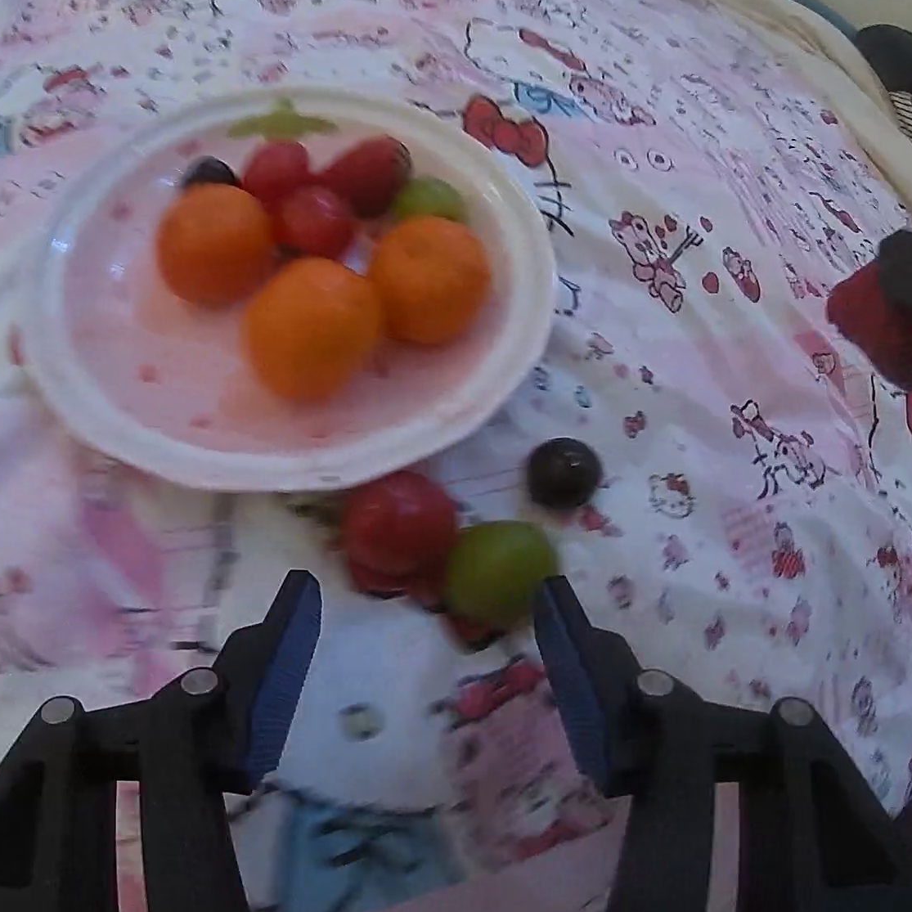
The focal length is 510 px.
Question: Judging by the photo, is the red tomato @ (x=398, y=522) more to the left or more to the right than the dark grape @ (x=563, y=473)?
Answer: Left

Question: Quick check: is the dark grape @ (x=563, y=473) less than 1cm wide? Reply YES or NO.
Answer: NO

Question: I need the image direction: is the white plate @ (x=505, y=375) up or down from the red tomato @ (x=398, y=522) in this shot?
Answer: Up

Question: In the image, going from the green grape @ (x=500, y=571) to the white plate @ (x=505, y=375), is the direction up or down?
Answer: Up

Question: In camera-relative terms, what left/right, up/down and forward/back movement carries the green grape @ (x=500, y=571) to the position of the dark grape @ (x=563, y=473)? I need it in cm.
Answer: 2.4cm right; 2.4cm up; 3.0cm forward

